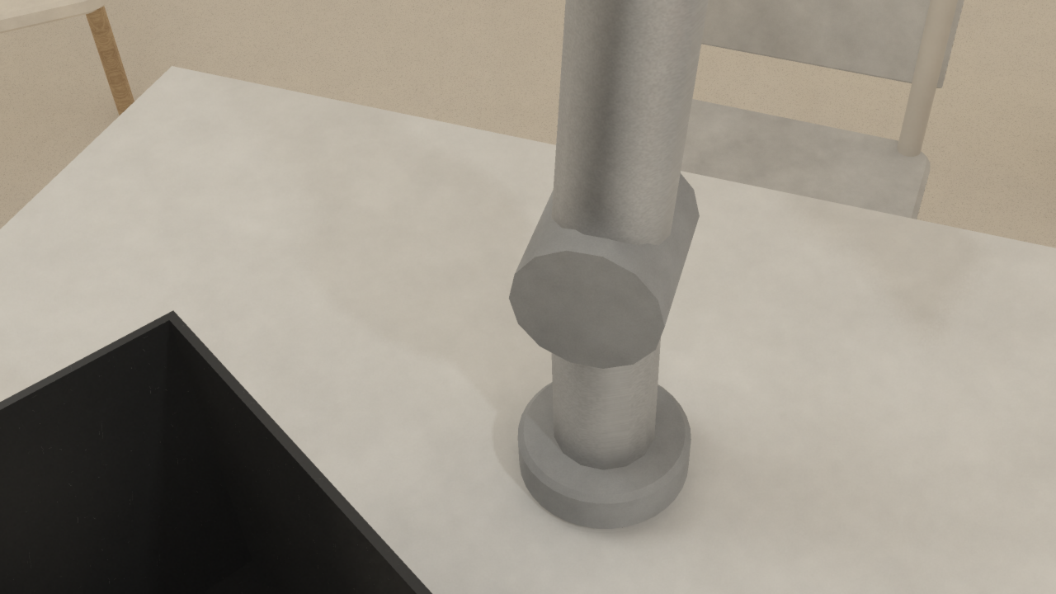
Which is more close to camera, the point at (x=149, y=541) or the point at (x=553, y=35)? The point at (x=149, y=541)
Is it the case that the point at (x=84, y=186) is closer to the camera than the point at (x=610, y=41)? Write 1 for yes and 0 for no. 0
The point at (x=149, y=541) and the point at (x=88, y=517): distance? 5.1 cm
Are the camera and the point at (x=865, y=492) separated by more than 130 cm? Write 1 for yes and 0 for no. 0
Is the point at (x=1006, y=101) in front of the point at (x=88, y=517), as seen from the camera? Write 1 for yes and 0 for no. 0
